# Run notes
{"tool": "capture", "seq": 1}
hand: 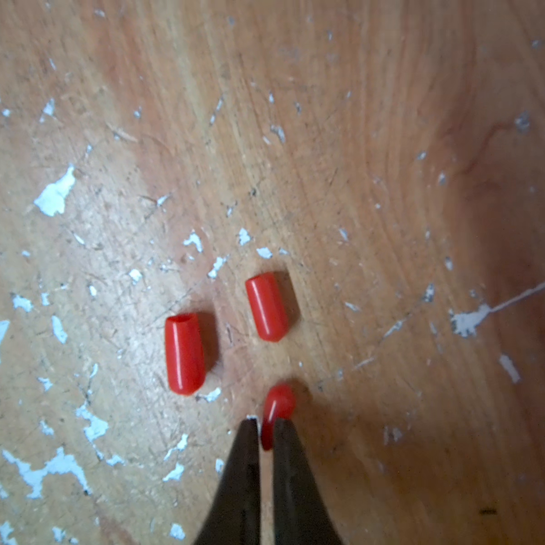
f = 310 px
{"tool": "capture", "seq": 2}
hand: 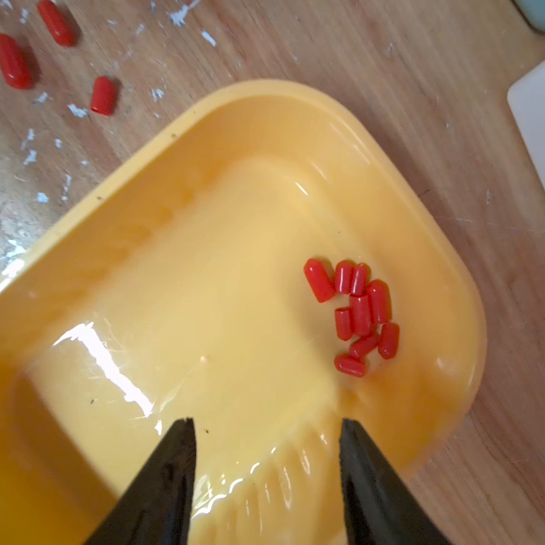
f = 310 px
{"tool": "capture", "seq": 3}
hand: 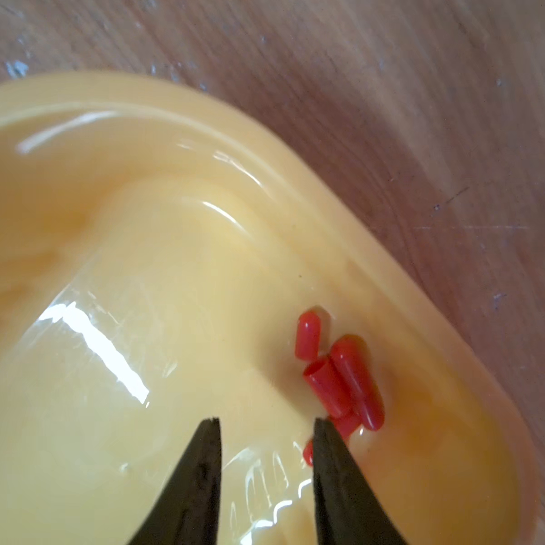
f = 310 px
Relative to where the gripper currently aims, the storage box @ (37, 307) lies 3.5 inches left and 0.9 inches up.
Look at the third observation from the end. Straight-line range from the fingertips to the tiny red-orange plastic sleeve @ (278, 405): 0.4 inches.
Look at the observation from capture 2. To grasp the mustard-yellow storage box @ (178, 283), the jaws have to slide left.
